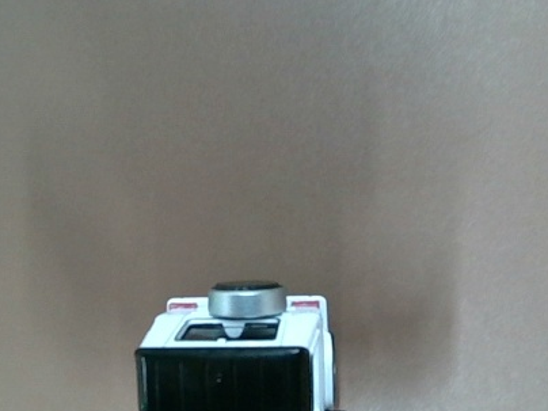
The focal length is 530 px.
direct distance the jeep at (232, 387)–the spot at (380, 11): 123 millimetres
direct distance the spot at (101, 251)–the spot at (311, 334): 89 millimetres
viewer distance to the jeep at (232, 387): 118 millimetres
